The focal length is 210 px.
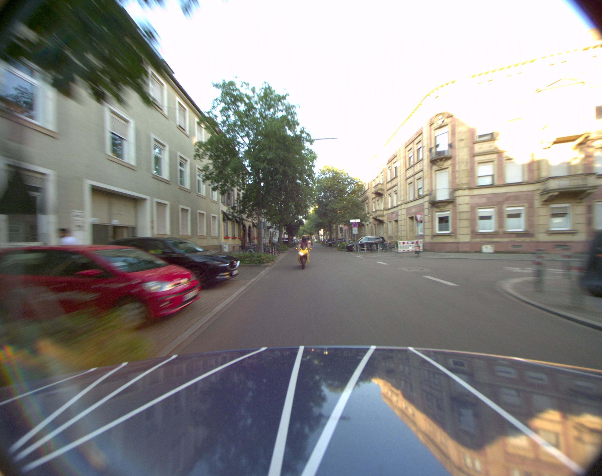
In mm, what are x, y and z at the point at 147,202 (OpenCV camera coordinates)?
(-8522, -2082, 11652)

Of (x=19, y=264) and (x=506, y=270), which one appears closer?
(x=19, y=264)

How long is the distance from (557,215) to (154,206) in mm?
28101

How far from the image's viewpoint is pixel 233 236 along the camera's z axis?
86.0 ft

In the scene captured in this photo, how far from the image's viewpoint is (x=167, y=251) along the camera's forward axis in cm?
647

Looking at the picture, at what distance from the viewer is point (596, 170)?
14056 mm

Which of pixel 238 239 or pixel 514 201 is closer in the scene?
pixel 514 201

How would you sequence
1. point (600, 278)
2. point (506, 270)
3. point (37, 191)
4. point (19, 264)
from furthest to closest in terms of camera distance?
point (506, 270) → point (37, 191) → point (600, 278) → point (19, 264)

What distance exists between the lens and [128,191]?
10.4 meters

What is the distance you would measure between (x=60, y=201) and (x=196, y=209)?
9.45 metres

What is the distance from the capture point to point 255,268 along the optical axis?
11.8 metres

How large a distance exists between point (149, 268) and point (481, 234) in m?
20.9

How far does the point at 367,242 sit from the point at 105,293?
20683 mm

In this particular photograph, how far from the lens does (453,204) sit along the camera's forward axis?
56.0 ft

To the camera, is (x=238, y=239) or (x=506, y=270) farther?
(x=238, y=239)

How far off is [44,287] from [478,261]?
62.7ft

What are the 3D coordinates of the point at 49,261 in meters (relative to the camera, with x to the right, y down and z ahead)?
(-4.36, 0.36, 3.65)

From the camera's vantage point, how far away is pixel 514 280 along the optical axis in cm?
763

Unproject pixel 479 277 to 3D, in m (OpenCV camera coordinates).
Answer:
(6.92, 1.44, 8.27)

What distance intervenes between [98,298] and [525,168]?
23.7m

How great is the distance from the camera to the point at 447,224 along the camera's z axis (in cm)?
2112

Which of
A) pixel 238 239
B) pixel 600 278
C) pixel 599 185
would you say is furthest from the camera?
pixel 238 239

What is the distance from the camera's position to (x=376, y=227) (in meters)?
32.9
